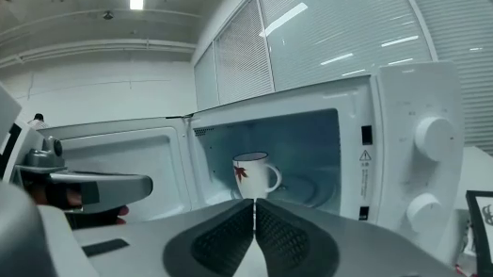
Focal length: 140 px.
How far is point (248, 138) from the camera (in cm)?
50.1
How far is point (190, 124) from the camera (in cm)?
30.1
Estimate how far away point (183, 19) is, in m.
2.308
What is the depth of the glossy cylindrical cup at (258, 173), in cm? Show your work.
Physical size ≈ 8.3 cm
Edge pixels: (236, 180), (276, 169)
Size in the image = sqrt((276 - 236)^2 + (180 - 169)^2) = 41 px
Distance = focal length * physical size / size in the image = 140 * 8.3 / 41 = 28.3 cm
